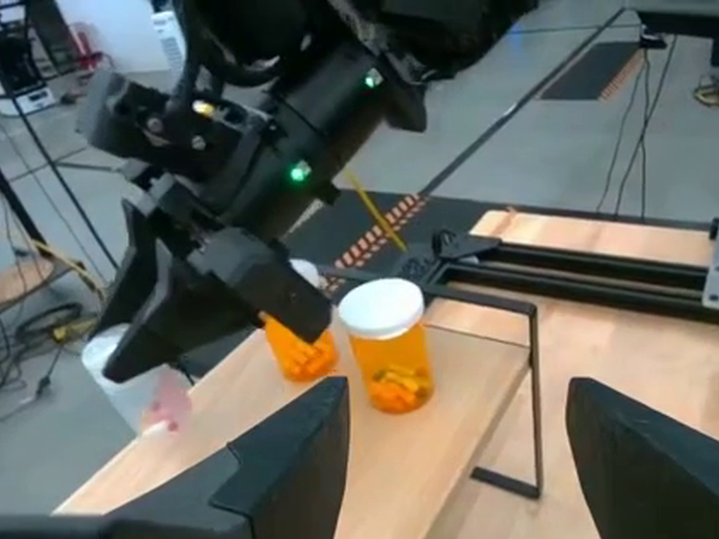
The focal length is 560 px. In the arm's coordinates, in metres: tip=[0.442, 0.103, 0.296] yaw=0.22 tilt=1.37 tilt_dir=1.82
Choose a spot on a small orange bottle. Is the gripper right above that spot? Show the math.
Small orange bottle: at (305, 360)
Going straight down, the gripper lands: below the picture
Gap right in the picture ≈ -0.094 m
Gap up in the picture ≈ 0.195 m
Picture right, in the arm's axes = (cos(yaw), sin(yaw)) = (cos(0.22), sin(0.22)) = (0.976, 0.218)
Picture up, in the arm's axes = (-sin(yaw), cos(yaw)) = (-0.218, 0.976)
Move = gap right × picture right + gap up × picture up = -0.094 × (0.976, 0.218) + 0.195 × (-0.218, 0.976) = (-0.134, 0.170) m
Target = tip + move = (0.442, 0.103) + (-0.134, 0.170) = (0.308, 0.273) m
Length of the move = √((-0.134)² + 0.170²) = 0.216 m
Lined up (within 0.02 m)? 0.216 ≥ 0.02, so no
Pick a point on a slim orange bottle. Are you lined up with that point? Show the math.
Slim orange bottle: at (380, 308)
Going straight down, the gripper lands: below the picture
Gap right in the picture ≈ -0.036 m
Gap up in the picture ≈ 0.163 m
Picture right, in the arm's axes = (cos(yaw), sin(yaw)) = (cos(0.22), sin(0.22)) = (0.976, 0.218)
Picture up, in the arm's axes = (-sin(yaw), cos(yaw)) = (-0.218, 0.976)
Move = gap right × picture right + gap up × picture up = -0.036 × (0.976, 0.218) + 0.163 × (-0.218, 0.976) = (-0.071, 0.151) m
Target = tip + move = (0.442, 0.103) + (-0.071, 0.151) = (0.371, 0.254) m
Length of the move = √((-0.071)² + 0.151²) = 0.167 m
Lined up (within 0.02 m)? 0.167 ≥ 0.02, so no
